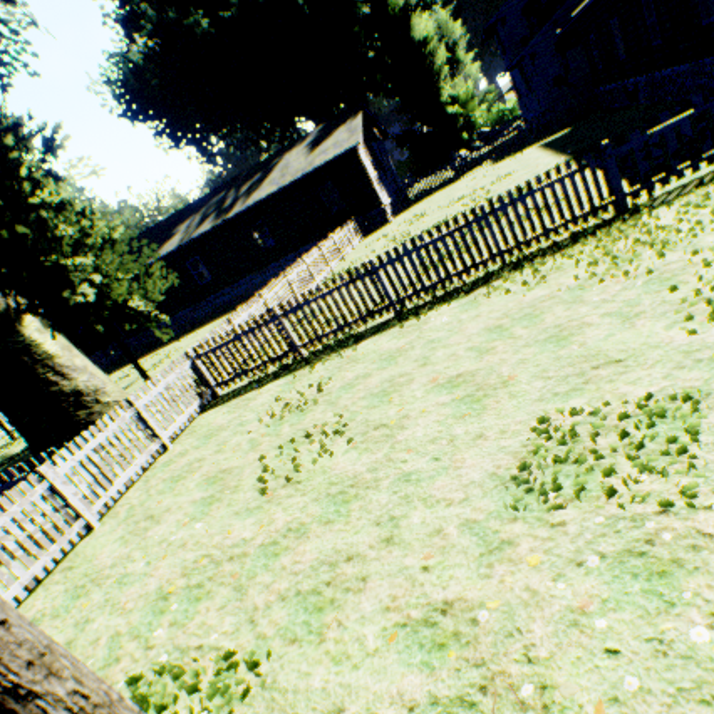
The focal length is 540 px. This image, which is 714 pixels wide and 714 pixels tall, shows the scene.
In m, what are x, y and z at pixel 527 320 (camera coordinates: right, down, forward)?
(2.50, -0.49, 7.69)

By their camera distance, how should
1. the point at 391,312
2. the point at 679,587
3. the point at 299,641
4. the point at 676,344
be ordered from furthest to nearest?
the point at 391,312
the point at 676,344
the point at 299,641
the point at 679,587

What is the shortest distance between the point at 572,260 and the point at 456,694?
7.90m

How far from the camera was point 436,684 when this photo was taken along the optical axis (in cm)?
301

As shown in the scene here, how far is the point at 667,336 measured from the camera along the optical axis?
17.4 feet

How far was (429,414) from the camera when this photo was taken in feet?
21.4

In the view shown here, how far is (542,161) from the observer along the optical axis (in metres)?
23.5

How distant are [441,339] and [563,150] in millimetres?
18401

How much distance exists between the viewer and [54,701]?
3426 mm

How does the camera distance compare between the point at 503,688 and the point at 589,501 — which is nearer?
the point at 503,688

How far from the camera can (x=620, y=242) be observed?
8.73 metres

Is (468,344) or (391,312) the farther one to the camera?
(391,312)

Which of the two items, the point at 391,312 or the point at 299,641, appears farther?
the point at 391,312

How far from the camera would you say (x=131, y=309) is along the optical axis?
15703 millimetres

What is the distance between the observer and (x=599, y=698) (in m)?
2.42

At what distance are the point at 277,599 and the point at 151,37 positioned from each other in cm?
4395

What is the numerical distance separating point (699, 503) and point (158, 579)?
574 centimetres

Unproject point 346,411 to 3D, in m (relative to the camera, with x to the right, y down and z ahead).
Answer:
(-0.13, 0.87, 8.14)

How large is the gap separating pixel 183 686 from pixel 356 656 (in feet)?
5.48

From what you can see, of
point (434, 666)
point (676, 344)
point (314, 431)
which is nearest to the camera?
point (434, 666)

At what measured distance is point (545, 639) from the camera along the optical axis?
2.89m

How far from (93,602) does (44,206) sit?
1010cm

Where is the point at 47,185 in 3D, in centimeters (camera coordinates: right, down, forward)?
(-735, -399, 1461)
